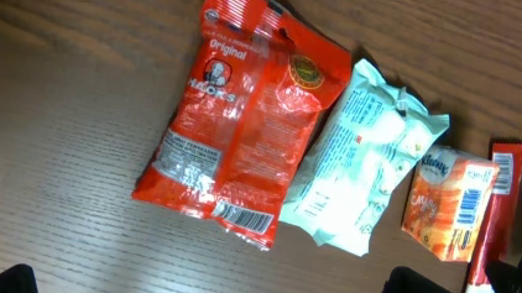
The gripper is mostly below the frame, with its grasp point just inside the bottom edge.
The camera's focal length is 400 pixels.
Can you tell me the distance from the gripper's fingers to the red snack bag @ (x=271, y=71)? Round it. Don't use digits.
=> nineteen centimetres
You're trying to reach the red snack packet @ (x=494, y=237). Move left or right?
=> right
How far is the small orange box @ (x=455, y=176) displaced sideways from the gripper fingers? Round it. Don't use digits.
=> right seventeen centimetres
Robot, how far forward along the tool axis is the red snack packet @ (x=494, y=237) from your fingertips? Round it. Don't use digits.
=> nineteen centimetres
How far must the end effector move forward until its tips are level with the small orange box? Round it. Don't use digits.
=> sixteen centimetres
